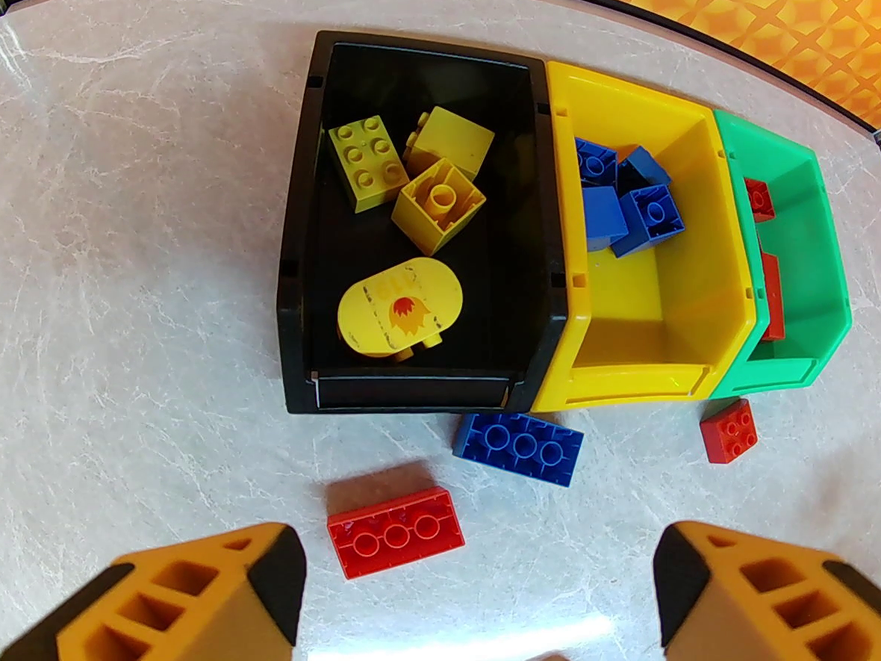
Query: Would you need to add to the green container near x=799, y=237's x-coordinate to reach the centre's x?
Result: No.
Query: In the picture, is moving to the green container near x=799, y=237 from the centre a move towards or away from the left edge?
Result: Away from.
